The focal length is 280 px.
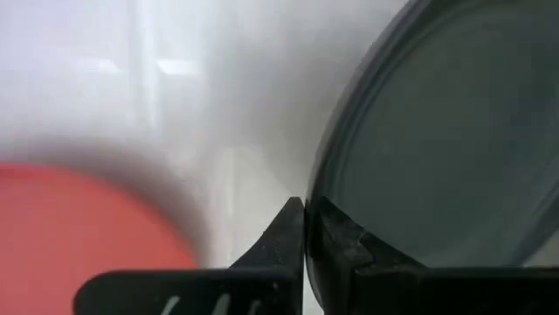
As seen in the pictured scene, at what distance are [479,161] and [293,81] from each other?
11.9cm

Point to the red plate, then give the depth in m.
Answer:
(79, 218), 0.193 m

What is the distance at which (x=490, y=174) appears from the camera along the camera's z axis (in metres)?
0.15

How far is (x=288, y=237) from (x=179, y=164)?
0.482 feet

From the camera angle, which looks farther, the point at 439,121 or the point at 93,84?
the point at 93,84

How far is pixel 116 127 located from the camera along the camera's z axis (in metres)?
0.18

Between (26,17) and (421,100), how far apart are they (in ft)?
0.69

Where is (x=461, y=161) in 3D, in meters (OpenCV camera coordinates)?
(0.089, 0.001, 0.139)

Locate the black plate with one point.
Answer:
(445, 150)

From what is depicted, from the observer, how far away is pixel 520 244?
16.9cm

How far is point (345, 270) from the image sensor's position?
0.06m

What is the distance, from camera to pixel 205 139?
7.64 inches

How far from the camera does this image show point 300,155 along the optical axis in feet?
0.69

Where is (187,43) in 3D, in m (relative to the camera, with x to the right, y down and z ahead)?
(-0.059, -0.072, 0.174)

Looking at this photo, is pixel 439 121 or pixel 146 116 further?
pixel 146 116

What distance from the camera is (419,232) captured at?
14.5 centimetres

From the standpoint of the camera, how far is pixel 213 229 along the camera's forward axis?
0.708 ft

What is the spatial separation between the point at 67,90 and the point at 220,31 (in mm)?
100

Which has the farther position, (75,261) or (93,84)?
(75,261)
